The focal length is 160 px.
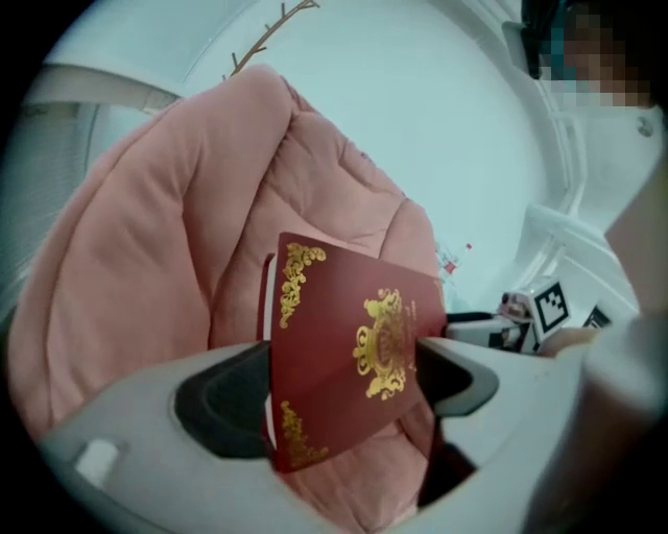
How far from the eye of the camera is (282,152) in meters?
0.24

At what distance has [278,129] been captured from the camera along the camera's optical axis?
0.650 feet

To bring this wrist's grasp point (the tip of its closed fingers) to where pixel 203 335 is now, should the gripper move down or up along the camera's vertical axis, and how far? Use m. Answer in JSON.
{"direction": "down", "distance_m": 0.034}

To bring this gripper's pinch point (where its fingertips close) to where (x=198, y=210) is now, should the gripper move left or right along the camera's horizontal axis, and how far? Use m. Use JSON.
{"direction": "left", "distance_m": 0.154}

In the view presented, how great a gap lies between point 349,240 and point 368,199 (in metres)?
0.11

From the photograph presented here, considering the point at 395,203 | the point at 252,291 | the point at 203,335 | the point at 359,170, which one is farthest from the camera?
the point at 395,203

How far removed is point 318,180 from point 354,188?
85mm

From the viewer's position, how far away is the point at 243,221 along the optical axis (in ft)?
0.69

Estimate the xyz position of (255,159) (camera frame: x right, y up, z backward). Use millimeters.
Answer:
(-118, 153, -182)

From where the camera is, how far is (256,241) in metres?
0.24

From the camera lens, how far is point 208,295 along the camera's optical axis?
179 millimetres

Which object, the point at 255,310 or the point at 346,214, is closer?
the point at 255,310

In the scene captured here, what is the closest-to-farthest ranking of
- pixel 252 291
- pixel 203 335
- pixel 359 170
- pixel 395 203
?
pixel 203 335 → pixel 252 291 → pixel 359 170 → pixel 395 203

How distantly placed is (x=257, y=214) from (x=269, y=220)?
0.94 inches

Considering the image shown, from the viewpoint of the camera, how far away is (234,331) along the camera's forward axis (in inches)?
8.17

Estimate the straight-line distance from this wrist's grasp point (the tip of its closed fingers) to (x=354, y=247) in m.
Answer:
0.30

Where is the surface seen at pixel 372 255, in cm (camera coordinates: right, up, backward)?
(9.1, 3.2, -42.0)

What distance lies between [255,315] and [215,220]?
0.515ft

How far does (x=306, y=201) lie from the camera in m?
0.29

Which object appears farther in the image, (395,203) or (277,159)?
(395,203)

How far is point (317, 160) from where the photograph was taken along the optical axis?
0.863 ft

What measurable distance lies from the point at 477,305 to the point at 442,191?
2.342 feet

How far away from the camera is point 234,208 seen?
0.593ft

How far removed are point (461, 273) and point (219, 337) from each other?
3.531ft

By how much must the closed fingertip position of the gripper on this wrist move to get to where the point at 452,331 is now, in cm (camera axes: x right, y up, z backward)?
(13.5, -2.8, -5.5)

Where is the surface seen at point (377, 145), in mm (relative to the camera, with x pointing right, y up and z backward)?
(215, 674, -733)

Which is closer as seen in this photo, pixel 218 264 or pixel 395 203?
pixel 218 264
